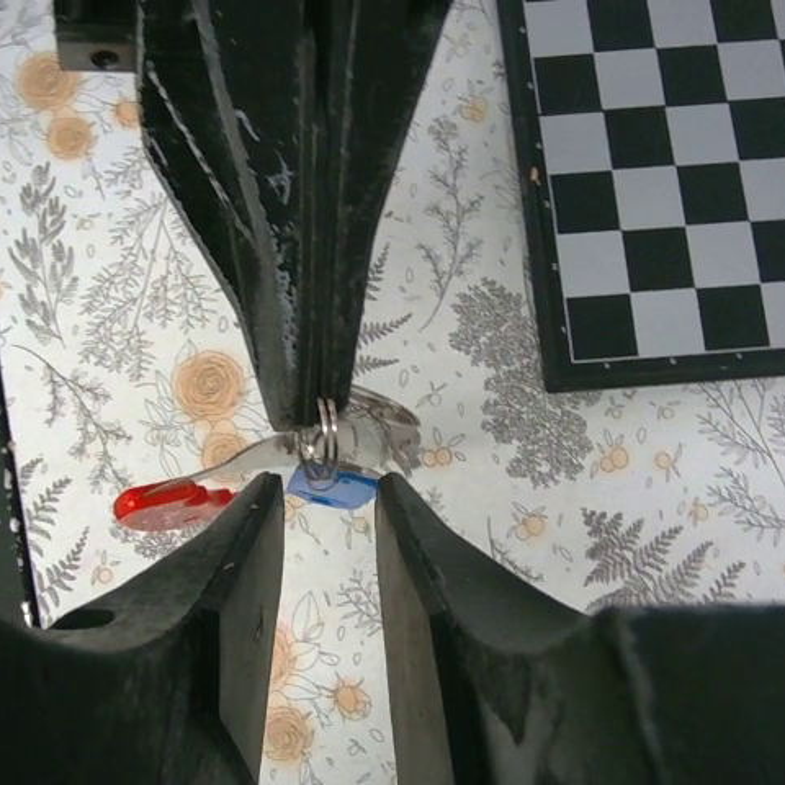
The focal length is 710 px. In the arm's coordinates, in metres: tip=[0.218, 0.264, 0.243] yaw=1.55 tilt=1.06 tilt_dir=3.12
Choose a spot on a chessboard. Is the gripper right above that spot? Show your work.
Chessboard: at (766, 139)
Spot straight below the gripper: (340, 516)
Error right in the image ~ 0.241 m
Error up in the image ~ 0.205 m
Image right, in the arm's axes = (cos(yaw), sin(yaw)) = (cos(1.55), sin(1.55)) = (0.021, 1.000)
Image up, in the arm's axes = (-sin(yaw), cos(yaw)) = (-1.000, 0.021)
Move = error right * image right + error up * image up = 0.241 * (0.021, 1.000) + 0.205 * (-1.000, 0.021) = (-0.200, 0.245) m
Target = tip + move = (0.218, 0.264) + (-0.200, 0.245) = (0.018, 0.509) m
Distance to move = sqrt((-0.200)**2 + 0.245**2) = 0.316 m
Lined up (within 0.02 m)? 0.316 >= 0.02, so no
